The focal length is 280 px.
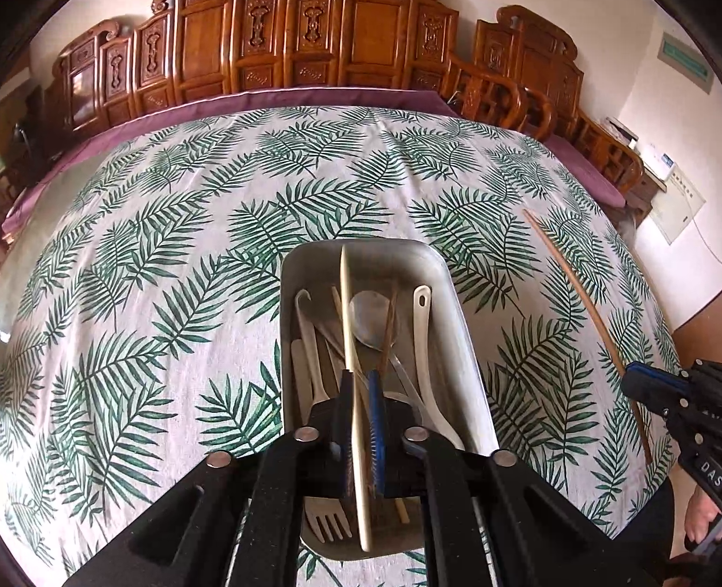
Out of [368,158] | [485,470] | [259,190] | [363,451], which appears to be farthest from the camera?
[368,158]

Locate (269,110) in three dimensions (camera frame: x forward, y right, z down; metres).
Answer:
(0.472, -0.187, -0.377)

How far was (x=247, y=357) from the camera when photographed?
20.7cm

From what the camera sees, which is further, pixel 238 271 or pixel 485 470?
pixel 238 271

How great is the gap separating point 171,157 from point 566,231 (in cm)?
66.7

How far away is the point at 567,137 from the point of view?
3.576 feet

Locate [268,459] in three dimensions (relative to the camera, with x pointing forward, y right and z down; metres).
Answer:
(0.067, -0.026, 0.046)

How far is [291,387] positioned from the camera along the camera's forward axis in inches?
7.26

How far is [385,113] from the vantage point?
503mm

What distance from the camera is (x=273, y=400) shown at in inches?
7.55

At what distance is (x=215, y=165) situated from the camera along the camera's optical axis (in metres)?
0.35

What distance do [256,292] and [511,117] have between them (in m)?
0.82

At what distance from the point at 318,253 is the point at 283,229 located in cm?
9.3

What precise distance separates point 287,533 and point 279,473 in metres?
0.02

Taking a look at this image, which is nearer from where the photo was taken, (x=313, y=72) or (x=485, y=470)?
(x=485, y=470)

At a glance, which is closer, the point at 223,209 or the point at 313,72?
the point at 223,209

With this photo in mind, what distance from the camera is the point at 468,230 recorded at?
0.32 metres

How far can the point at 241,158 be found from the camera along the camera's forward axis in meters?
0.36

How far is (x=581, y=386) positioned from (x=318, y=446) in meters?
0.29

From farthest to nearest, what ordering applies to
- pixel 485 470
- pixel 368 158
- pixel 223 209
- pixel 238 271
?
1. pixel 368 158
2. pixel 223 209
3. pixel 238 271
4. pixel 485 470

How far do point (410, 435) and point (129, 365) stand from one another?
0.25 metres

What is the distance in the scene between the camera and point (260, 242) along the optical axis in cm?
27.3

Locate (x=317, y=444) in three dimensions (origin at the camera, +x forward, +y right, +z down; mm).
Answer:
(74, -13, 44)
